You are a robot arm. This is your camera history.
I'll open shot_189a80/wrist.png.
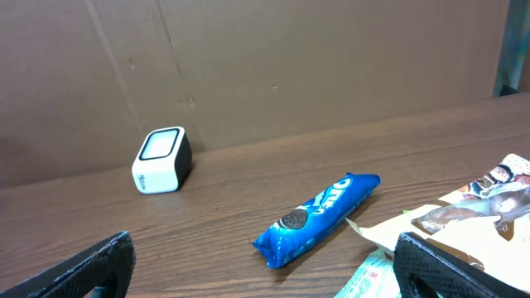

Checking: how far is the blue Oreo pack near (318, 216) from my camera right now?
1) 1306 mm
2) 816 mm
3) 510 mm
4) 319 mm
4)
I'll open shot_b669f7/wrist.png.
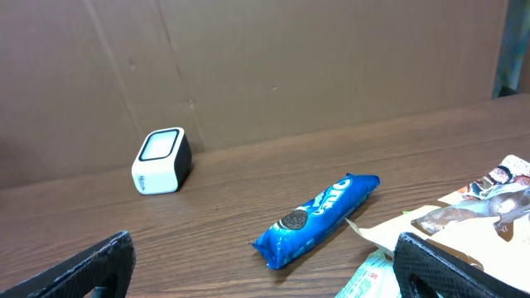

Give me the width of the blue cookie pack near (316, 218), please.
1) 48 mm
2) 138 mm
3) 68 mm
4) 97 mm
1)
